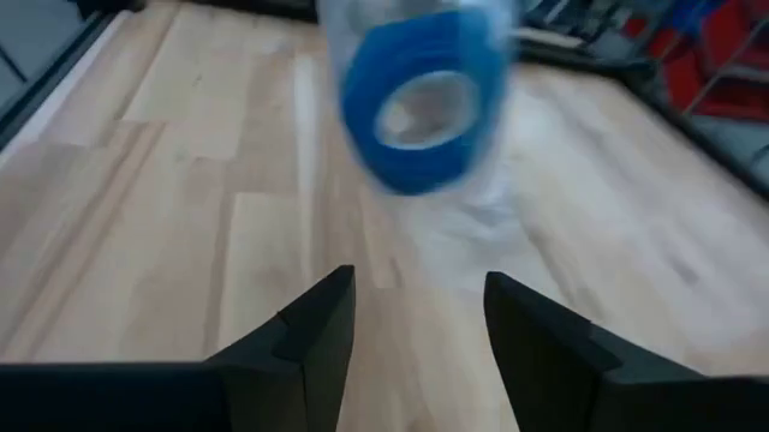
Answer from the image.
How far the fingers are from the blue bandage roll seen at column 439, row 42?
7.2 cm
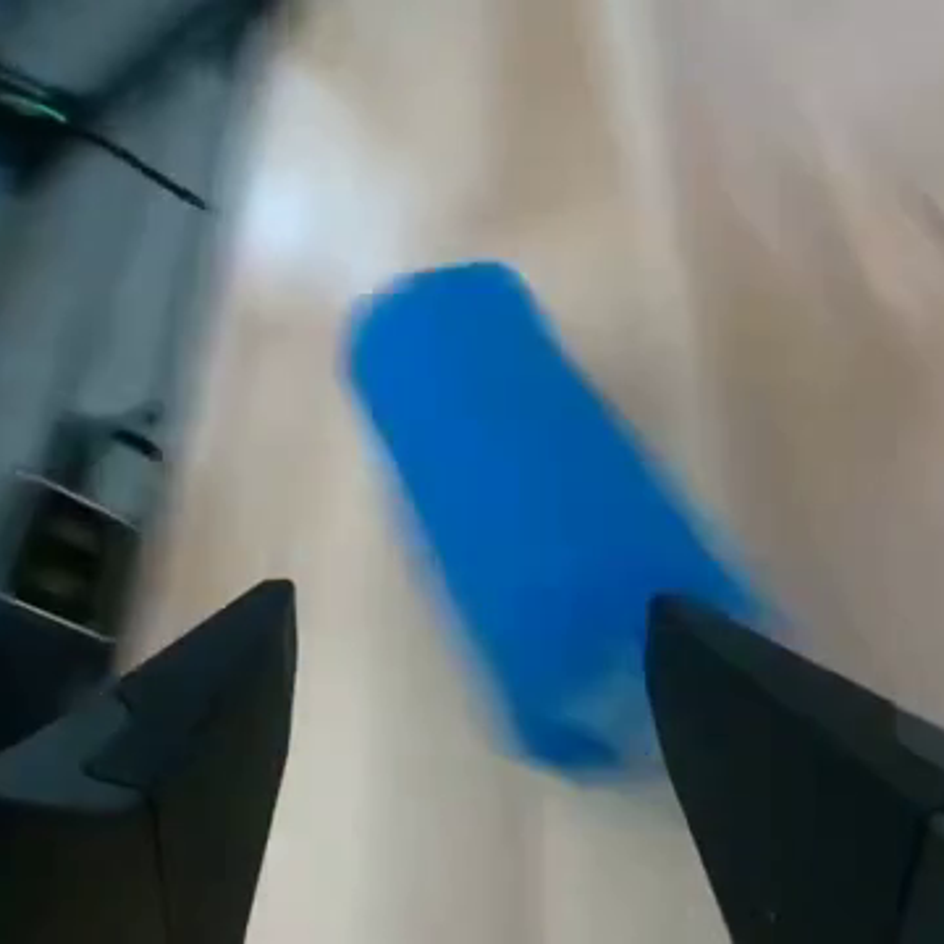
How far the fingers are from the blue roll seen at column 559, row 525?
4.2 cm
